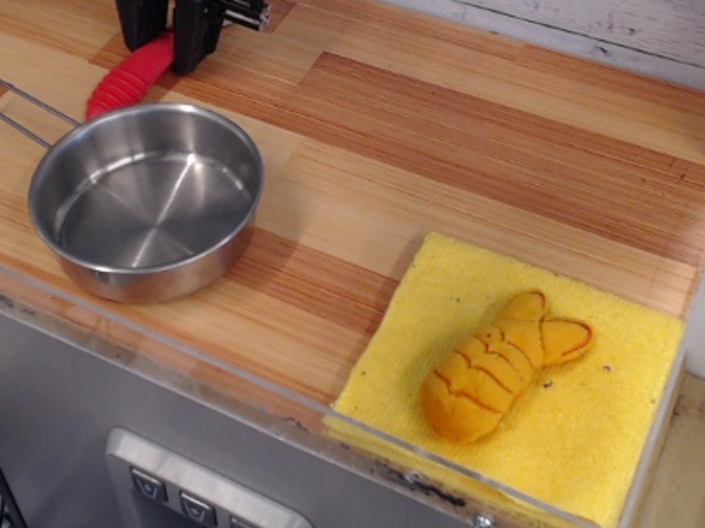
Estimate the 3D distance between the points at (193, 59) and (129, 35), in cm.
3.6
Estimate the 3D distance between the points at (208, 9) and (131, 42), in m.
0.052
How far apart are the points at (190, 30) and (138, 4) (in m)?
0.030
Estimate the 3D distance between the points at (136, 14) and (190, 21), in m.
0.030
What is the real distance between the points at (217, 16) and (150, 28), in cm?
4.6
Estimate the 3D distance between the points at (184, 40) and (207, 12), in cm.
2.1
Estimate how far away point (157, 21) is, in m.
0.533
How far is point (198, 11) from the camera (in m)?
0.491
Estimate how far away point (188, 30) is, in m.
0.500
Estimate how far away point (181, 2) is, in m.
0.492
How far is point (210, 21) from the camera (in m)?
0.500
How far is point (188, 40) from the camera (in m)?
0.504
